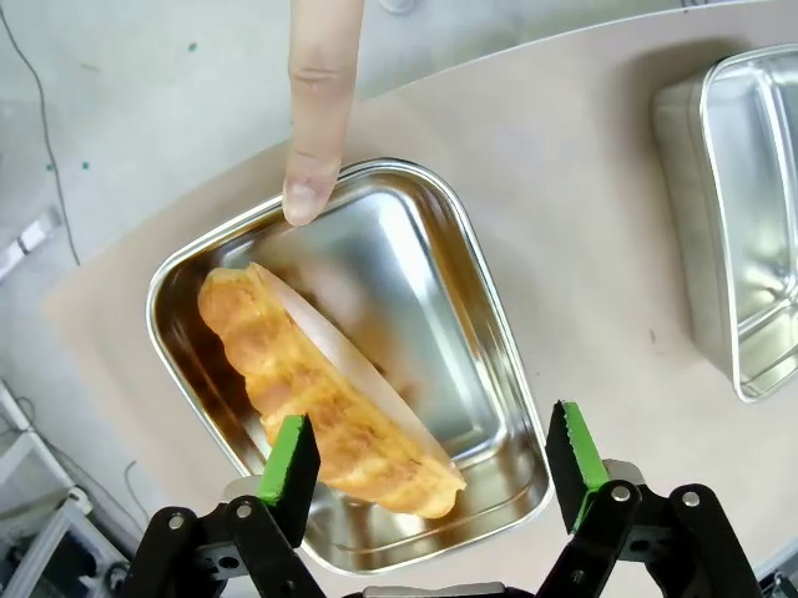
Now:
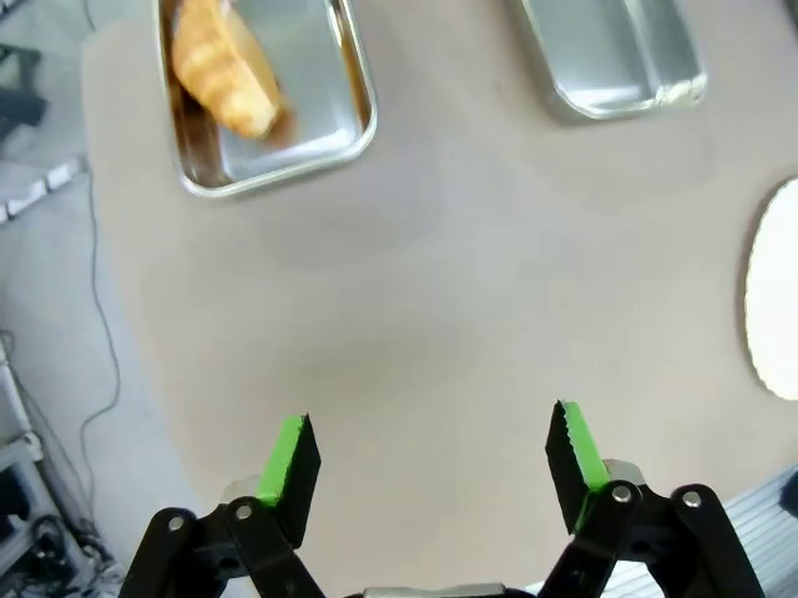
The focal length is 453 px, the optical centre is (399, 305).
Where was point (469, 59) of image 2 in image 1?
[626, 307]
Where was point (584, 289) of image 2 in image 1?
hidden
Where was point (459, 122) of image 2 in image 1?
[609, 388]
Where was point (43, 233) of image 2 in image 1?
[32, 295]
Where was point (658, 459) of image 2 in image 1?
hidden
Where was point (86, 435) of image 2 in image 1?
[131, 479]
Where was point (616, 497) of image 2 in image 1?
on the gripper
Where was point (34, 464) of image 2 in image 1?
[86, 517]
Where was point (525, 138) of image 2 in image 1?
[671, 383]
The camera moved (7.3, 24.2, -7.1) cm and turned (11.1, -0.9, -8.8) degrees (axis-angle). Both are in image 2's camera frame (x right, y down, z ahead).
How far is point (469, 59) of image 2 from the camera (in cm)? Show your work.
Same point in image 1: (626, 307)
Lens distortion: too large to triangulate
Depth by eye ≈ 29.1 cm
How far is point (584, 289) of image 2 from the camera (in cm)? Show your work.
Same point in image 1: hidden, so can't triangulate
Depth by eye ≈ 31.8 cm
